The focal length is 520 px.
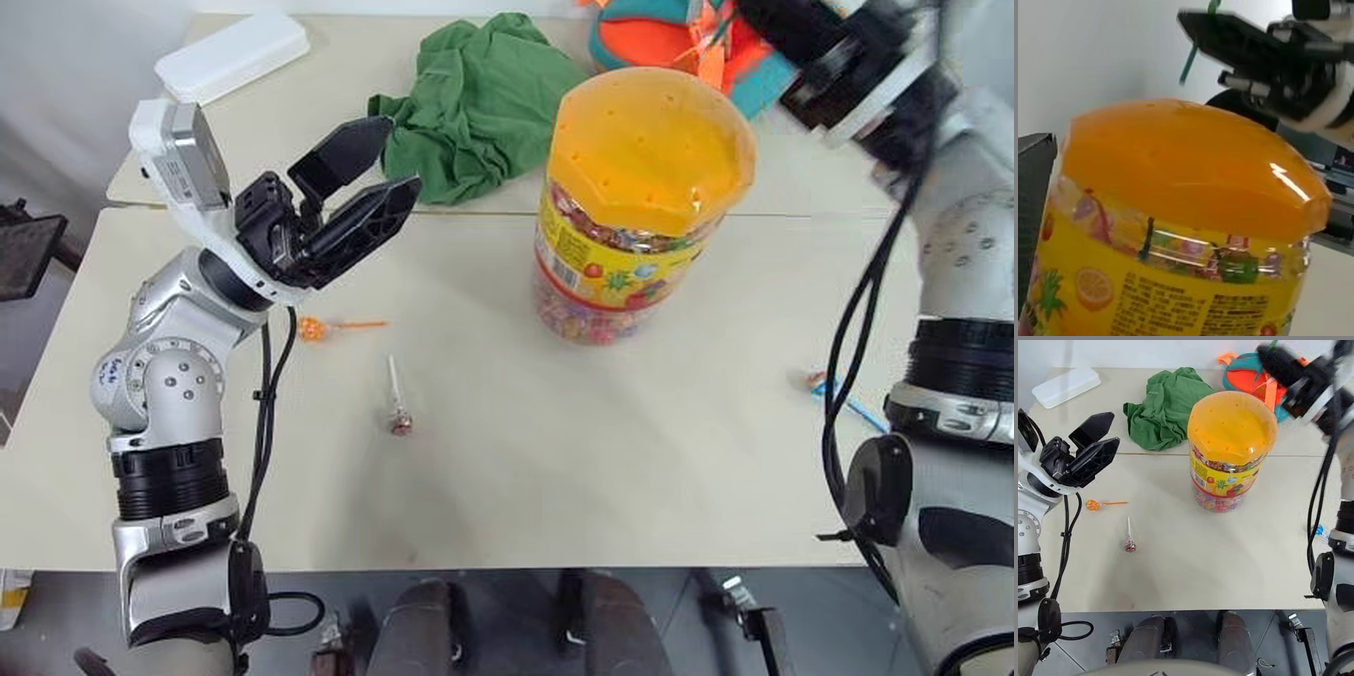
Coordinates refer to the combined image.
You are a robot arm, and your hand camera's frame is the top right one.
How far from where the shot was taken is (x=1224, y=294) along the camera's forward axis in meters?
0.226

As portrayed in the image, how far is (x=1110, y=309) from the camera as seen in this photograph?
234 mm

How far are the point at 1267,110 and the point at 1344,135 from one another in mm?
70

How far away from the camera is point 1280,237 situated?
0.750ft

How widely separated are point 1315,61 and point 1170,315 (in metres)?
0.195

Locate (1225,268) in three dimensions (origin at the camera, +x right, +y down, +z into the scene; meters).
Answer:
(0.017, 0.042, 0.225)

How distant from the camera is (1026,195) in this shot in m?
0.085

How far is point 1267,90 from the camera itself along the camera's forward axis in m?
0.350

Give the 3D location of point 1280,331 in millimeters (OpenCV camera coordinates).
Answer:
(45, 78, 253)

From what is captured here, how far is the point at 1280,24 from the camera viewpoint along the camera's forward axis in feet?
1.135

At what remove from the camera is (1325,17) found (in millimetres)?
363

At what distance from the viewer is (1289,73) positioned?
341mm

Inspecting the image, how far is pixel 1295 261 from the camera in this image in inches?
9.40

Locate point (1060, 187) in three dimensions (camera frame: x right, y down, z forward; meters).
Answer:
(-0.061, 0.009, 0.256)

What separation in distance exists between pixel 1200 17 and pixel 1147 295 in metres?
0.163

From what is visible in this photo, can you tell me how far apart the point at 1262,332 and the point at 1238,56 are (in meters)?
0.167
